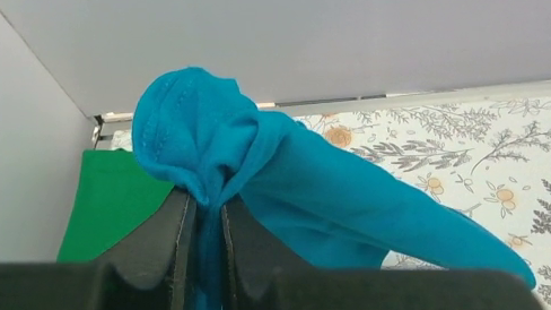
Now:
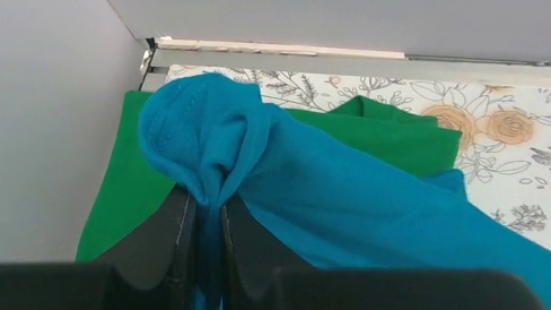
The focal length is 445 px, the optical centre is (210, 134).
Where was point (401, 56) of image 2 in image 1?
[272, 104]
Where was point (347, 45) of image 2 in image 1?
hidden
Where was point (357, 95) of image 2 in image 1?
hidden
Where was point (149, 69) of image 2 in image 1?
[99, 138]
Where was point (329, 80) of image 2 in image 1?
hidden
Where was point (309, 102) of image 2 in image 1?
hidden
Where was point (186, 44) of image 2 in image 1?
[125, 116]
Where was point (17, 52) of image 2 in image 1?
[5, 127]
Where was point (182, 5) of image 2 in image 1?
[118, 87]
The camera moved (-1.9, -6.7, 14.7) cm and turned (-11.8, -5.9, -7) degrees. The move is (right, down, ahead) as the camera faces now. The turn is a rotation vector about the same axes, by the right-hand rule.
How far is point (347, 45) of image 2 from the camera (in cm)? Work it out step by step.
Same point in image 1: hidden, so can't triangulate
Depth ≈ 38.0 cm
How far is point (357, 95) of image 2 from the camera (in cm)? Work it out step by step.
Same point in image 1: hidden, so can't triangulate
Depth ≈ 33.4 cm
